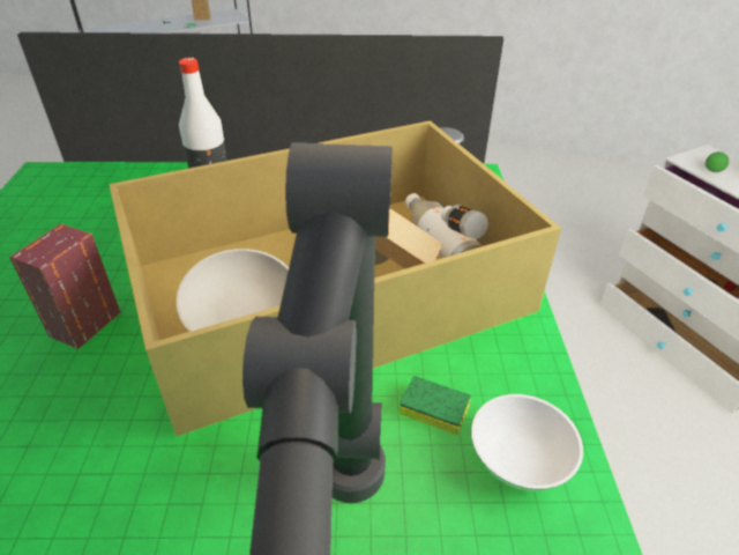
proximity winner the sponge at (x=434, y=405) vs the bottle at (x=464, y=221): The sponge
additional distance the point at (x=458, y=183) beyond the box at (x=67, y=285): 9.6 inches
camera-to-bowl at (x=230, y=287) distance: 33.8 inches
depth reading for the point at (x=186, y=78): 39.8 inches
viewer distance to the point at (x=329, y=186): 15.0 inches
closest to lens, the point at (x=113, y=386) or the point at (x=44, y=170): The point at (x=113, y=386)
far object the point at (x=629, y=326) vs the point at (x=16, y=278): The point at (x=629, y=326)
